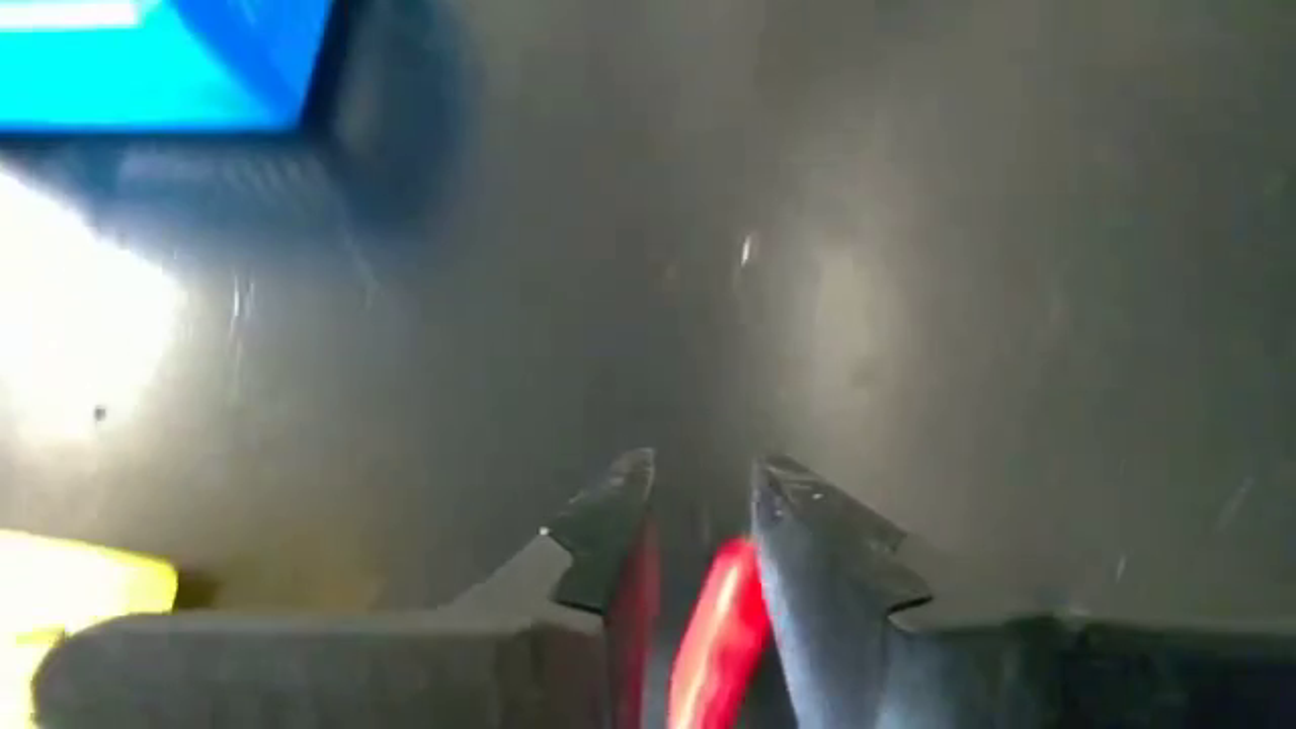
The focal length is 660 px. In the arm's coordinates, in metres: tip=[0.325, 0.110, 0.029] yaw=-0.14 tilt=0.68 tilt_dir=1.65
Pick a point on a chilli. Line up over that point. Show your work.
Chilli: at (707, 606)
Spot straight below the gripper: (728, 507)
Error right in the image ≈ -0.003 m
Error up in the image ≈ -0.020 m
Image right, in the arm's axes = (cos(yaw), sin(yaw)) = (cos(-0.14), sin(-0.14)) = (0.990, -0.140)
Image up, in the arm's axes = (-sin(yaw), cos(yaw)) = (0.140, 0.990)
Move = error right · image right + error up · image up = -0.003 · (0.990, -0.140) + (-0.020) · (0.140, 0.990) = (-0.006, -0.019) m
New position = tip + move = (0.325, 0.110) + (-0.006, -0.019) = (0.319, 0.091) m
Distance to move = √((-0.006)² + (-0.019)²) = 0.01992 m
Lined up to begin with (within 0.02 m)? 0.01992 < 0.02, so yes
